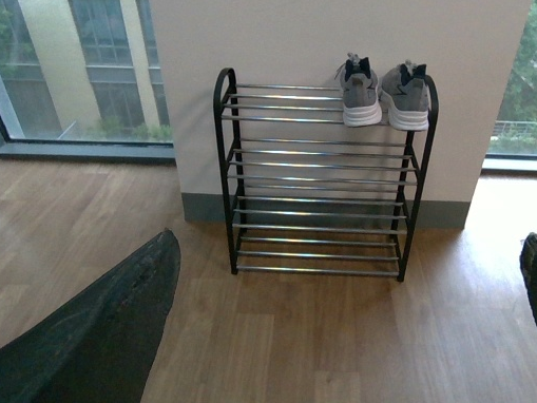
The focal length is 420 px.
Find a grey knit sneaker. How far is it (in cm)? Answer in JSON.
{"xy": [404, 83], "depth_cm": 86.3}
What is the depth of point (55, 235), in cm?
123.4
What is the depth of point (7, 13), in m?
1.447
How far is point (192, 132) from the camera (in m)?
1.135
